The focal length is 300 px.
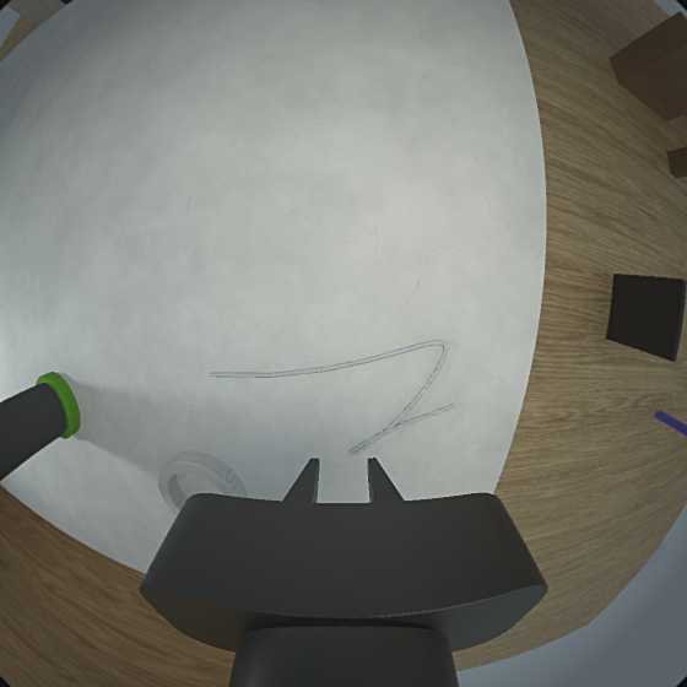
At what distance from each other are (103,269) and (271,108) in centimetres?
22.7

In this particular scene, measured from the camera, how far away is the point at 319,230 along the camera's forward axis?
0.223 metres

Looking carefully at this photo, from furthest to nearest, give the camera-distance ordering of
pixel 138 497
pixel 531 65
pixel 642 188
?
pixel 642 188 > pixel 531 65 > pixel 138 497

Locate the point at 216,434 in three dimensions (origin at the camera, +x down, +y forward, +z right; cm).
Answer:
(9.0, 26.4, -12.5)

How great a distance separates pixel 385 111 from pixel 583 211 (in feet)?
4.276

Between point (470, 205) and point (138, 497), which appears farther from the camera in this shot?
point (138, 497)

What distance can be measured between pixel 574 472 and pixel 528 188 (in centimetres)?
173.6

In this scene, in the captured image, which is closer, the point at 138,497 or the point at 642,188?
the point at 138,497

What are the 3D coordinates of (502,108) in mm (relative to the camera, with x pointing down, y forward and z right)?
(-224, 191, 151)

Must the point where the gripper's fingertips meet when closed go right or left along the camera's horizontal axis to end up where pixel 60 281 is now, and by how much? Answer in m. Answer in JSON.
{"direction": "left", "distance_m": 0.332}

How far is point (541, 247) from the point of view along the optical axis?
0.221 meters

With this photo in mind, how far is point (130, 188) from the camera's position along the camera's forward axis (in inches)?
8.34

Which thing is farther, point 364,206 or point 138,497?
point 138,497

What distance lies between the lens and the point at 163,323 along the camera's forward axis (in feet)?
0.790

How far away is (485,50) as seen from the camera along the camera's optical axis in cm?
17.4

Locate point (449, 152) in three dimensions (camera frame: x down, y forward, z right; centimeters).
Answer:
(-16.2, 20.6, 9.0)

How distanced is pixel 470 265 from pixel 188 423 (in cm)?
30.1

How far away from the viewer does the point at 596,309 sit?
3.309 ft

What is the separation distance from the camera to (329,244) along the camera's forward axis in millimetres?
226

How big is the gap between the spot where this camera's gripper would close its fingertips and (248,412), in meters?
0.141

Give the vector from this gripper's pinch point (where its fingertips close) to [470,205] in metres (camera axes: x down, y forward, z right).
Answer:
(-0.178, 0.069, 0.107)

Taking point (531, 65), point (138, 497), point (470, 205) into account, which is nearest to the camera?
point (470, 205)

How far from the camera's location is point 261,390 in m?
0.253

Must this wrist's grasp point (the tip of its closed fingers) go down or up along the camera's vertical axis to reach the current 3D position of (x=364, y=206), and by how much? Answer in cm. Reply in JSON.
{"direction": "up", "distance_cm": 17.1}

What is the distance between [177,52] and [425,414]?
46.7cm

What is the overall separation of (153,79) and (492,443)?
20.98 inches

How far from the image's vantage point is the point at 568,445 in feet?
3.803
